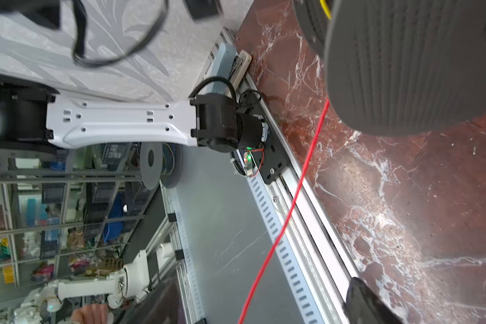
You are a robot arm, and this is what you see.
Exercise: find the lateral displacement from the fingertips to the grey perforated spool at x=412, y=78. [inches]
Right: 2.9 in

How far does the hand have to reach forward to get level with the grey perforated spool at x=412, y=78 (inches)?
Roughly 1.9 in

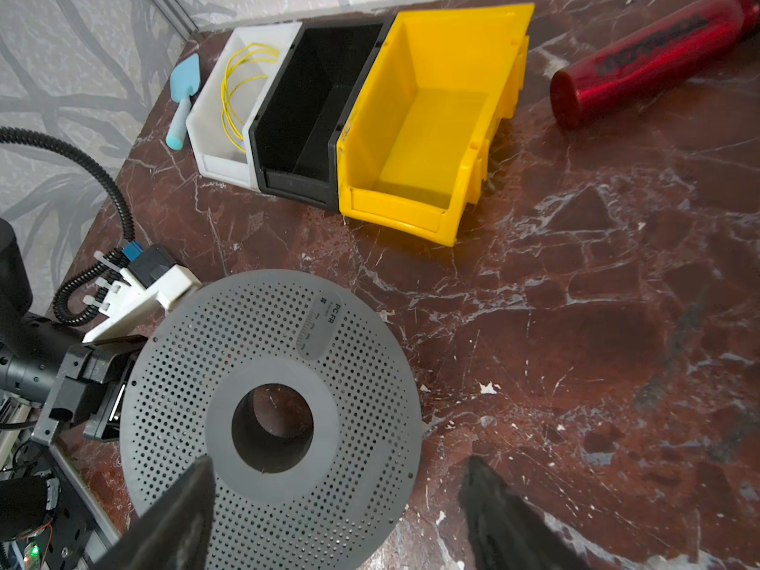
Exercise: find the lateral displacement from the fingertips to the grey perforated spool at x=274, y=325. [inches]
Left: 1.3 in

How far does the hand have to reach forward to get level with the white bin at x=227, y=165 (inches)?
Roughly 14.9 in

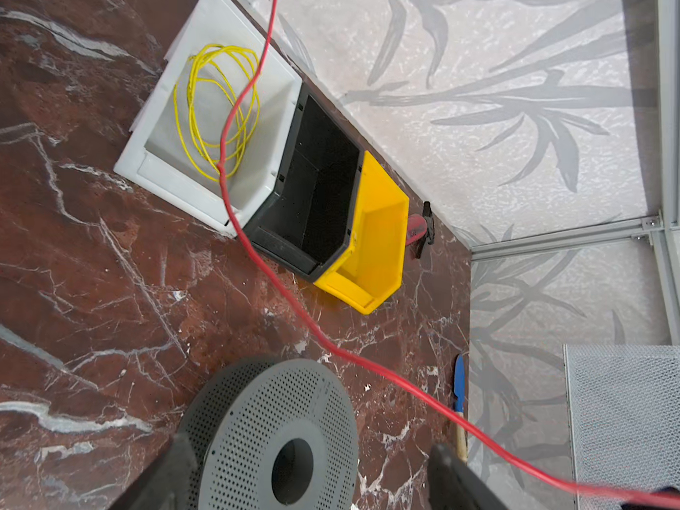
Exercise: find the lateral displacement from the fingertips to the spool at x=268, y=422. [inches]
Left: 1.3 in

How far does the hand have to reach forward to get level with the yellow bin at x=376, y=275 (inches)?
Roughly 15.2 in

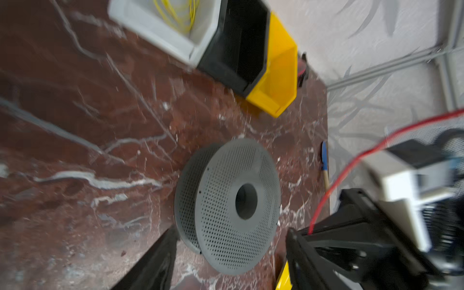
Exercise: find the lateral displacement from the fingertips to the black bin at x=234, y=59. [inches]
Right: 0.5 in

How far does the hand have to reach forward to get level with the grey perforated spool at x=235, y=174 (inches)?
Roughly 5.9 in

